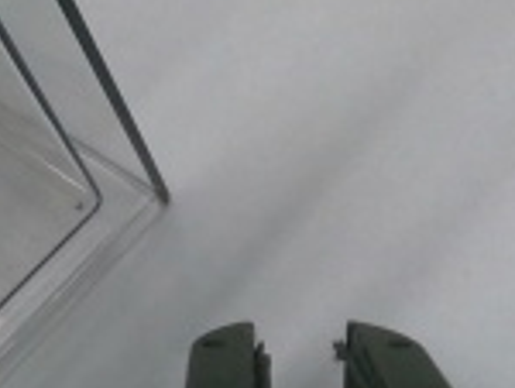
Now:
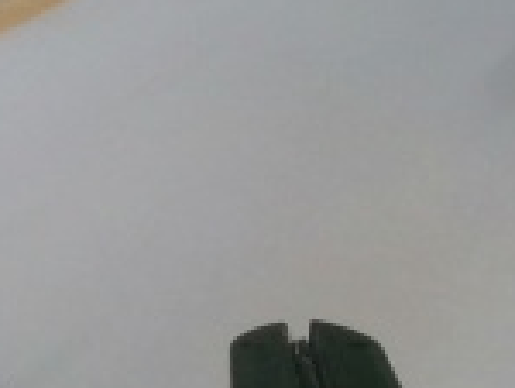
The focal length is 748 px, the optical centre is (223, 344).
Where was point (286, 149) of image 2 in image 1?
out of view
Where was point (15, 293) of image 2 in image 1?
out of view
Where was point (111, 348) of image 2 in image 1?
out of view
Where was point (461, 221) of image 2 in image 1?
out of view
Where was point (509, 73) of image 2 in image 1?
out of view
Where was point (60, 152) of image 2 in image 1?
out of view
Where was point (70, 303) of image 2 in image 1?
out of view
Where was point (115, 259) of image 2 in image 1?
out of view
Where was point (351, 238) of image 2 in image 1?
out of view
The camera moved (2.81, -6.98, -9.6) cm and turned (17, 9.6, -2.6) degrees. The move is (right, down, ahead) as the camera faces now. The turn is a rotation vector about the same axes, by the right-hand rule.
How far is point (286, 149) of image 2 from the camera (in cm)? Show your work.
Same point in image 1: out of view, so can't triangulate
Depth ≈ 40.6 cm
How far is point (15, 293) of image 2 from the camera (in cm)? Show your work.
Same point in image 1: out of view, so can't triangulate
Depth ≈ 34.6 cm
